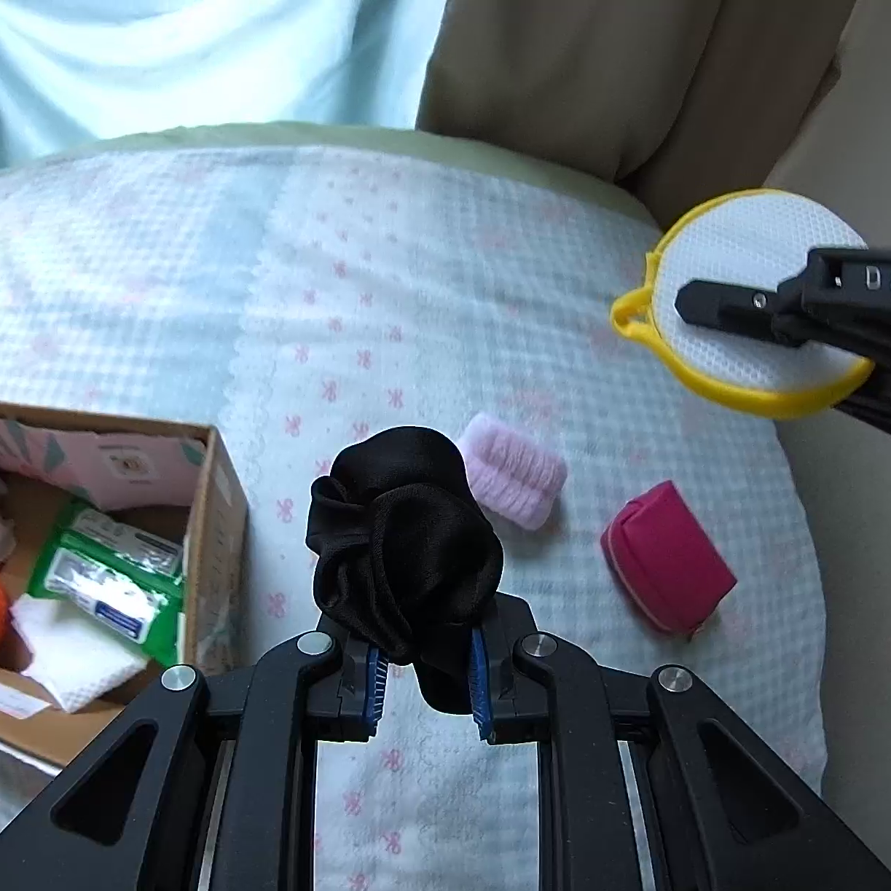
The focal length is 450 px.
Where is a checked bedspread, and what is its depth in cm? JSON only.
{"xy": [282, 292], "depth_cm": 35.2}
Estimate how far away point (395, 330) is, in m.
0.354
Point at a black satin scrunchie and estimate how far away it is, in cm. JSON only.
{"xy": [402, 540], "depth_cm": 8.7}
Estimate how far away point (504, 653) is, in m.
0.080
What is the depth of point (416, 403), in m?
0.328
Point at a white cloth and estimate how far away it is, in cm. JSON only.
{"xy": [71, 656], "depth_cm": 17.8}
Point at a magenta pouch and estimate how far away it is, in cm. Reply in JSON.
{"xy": [668, 558], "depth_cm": 26.5}
